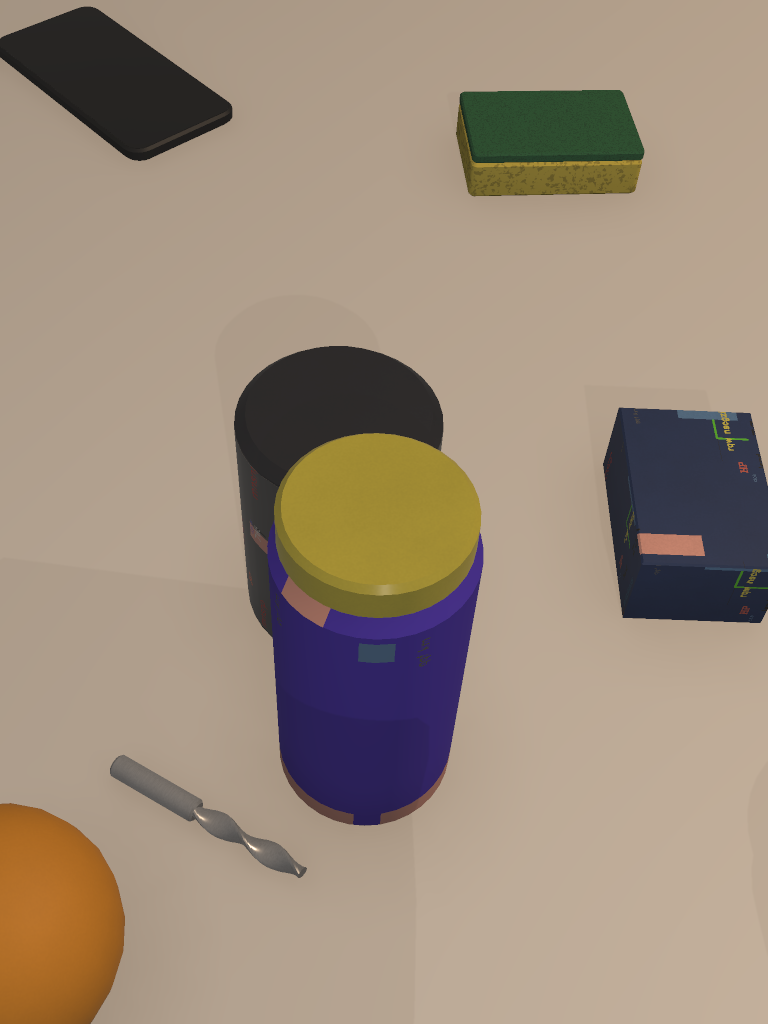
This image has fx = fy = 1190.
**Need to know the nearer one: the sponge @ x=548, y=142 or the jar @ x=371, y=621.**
jar

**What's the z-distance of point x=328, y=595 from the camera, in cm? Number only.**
32.6

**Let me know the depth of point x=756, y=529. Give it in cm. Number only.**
48.1

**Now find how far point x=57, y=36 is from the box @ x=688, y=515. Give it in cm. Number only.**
52.0

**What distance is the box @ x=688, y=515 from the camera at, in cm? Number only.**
48.4

